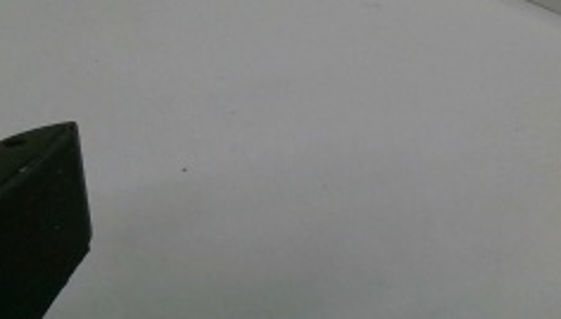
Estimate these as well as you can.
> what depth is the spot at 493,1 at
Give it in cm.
23.7 cm
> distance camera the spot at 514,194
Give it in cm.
17.4 cm
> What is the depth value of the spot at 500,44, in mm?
220 mm
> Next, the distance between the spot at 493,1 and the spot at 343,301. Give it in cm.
17.0 cm
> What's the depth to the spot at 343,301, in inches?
5.6 in
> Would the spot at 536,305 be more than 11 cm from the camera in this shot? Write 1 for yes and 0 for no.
1
